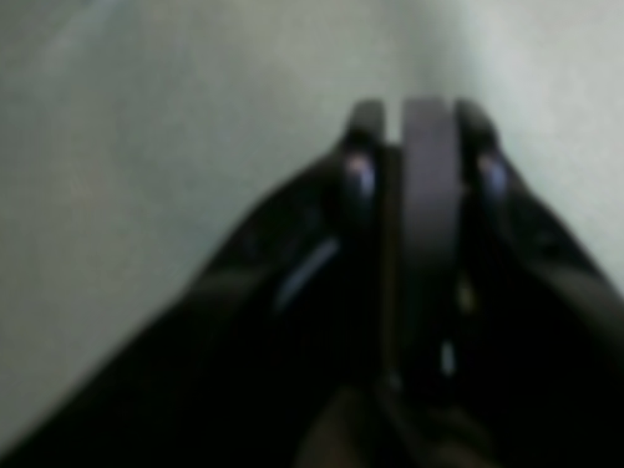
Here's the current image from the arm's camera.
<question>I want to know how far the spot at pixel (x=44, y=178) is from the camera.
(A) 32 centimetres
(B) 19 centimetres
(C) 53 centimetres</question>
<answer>(B)</answer>
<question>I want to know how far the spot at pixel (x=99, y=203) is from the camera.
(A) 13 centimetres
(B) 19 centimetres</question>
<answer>(B)</answer>
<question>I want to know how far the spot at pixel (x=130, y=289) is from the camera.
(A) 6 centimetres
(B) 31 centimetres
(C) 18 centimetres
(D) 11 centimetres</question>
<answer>(C)</answer>
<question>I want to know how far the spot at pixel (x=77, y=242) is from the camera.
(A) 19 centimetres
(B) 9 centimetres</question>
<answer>(A)</answer>
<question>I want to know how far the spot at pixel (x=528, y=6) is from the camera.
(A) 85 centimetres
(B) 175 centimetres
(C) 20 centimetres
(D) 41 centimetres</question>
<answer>(C)</answer>
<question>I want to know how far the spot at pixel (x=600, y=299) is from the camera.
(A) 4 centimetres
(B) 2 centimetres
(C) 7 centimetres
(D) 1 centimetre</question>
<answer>(C)</answer>
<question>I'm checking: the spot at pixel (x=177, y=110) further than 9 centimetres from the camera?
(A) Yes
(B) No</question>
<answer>(A)</answer>
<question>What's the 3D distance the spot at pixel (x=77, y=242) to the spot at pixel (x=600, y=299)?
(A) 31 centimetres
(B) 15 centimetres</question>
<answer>(B)</answer>
